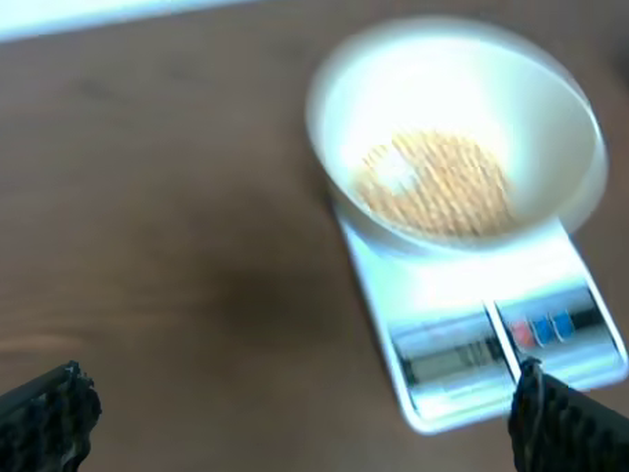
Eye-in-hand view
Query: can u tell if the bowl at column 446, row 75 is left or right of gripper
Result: right
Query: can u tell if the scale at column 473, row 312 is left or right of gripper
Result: right
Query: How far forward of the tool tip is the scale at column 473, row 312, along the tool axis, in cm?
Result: 17.3
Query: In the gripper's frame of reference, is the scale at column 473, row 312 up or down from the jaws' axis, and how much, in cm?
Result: down 10.1
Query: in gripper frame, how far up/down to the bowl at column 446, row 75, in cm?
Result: up 3.7
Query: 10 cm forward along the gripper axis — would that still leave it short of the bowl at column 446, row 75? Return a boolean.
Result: True
